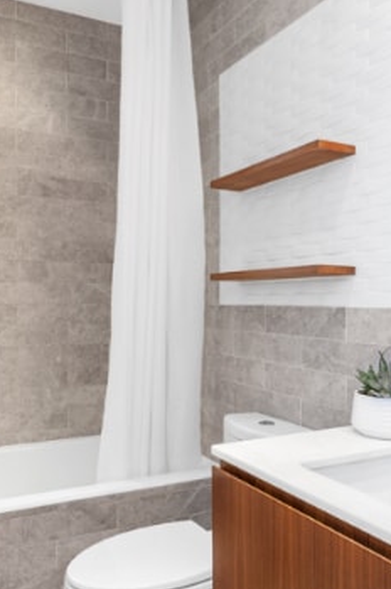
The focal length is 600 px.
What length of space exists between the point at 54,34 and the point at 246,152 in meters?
1.34

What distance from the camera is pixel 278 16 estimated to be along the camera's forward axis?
2.18m

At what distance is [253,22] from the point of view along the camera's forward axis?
234cm

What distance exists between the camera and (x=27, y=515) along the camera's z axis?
6.37ft

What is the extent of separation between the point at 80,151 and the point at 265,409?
1.69m

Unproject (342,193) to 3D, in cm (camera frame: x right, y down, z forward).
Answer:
(46, -31, 185)

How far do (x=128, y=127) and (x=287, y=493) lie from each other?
158cm

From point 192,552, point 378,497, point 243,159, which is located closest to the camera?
point 378,497

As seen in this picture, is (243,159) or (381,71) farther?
(243,159)

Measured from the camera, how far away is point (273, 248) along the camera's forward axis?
221cm

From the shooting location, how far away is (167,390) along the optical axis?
7.55 feet

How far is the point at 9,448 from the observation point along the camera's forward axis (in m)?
2.89

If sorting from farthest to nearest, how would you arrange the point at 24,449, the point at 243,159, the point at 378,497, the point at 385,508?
the point at 24,449 > the point at 243,159 > the point at 378,497 > the point at 385,508

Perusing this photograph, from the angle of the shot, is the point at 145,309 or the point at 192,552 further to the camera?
the point at 145,309

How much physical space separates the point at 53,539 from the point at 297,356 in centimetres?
102

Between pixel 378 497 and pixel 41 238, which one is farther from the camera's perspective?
pixel 41 238

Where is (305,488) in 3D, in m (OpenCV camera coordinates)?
(0.19, 0.33, 1.01)

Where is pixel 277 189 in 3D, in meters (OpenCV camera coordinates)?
(0.30, -0.37, 2.19)

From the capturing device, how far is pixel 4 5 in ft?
9.66

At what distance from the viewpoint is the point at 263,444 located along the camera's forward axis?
51.5 inches

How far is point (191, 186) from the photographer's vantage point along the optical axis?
92.1 inches

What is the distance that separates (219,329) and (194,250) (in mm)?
430

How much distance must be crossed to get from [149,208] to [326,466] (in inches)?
51.0
